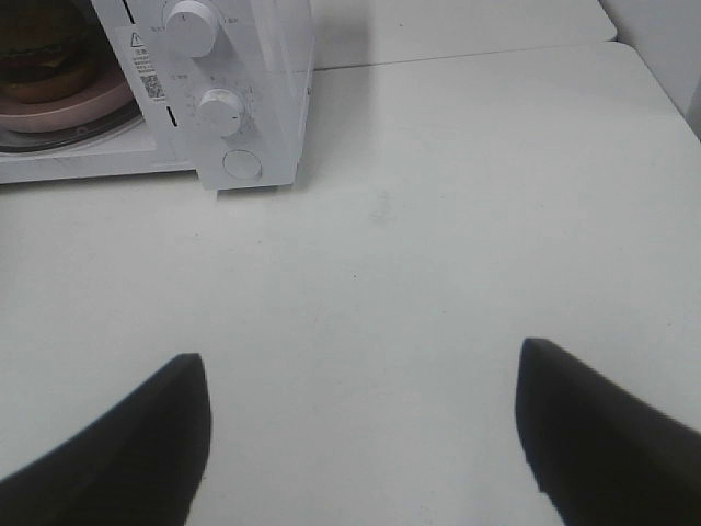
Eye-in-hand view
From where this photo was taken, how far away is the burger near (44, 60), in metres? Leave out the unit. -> 0.511
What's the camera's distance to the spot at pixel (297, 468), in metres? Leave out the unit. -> 0.362
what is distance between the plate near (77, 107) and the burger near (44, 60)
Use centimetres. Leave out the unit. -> 4.8
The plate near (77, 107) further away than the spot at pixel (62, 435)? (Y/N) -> Y
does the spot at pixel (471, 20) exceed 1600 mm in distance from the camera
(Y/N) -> N
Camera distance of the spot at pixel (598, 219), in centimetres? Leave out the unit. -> 49.0
